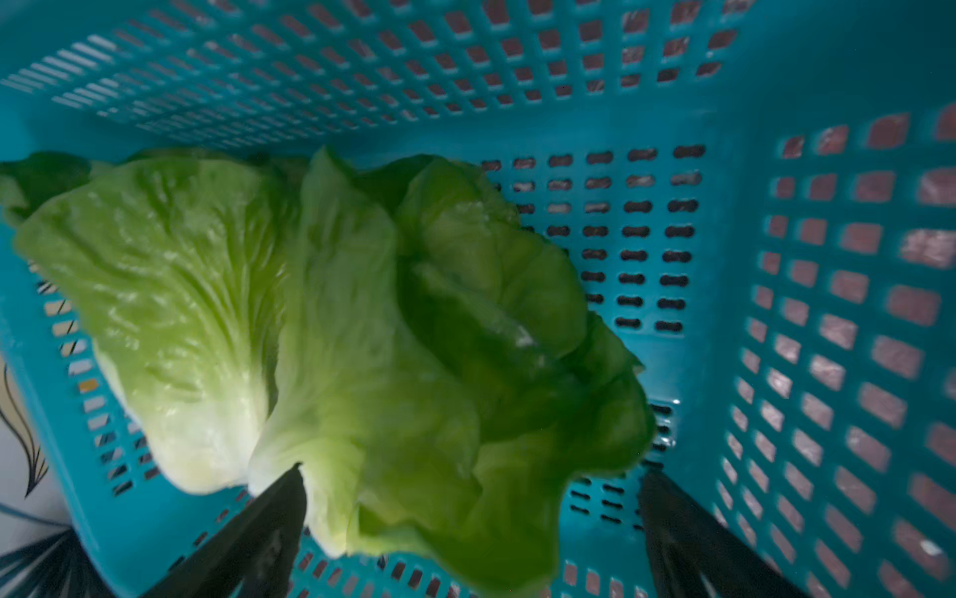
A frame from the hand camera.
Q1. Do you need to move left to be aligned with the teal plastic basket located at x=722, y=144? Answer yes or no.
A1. no

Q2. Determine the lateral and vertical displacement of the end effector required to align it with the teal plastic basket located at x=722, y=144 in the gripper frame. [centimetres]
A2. 9 right; 8 up

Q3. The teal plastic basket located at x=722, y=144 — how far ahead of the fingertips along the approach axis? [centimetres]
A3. 6

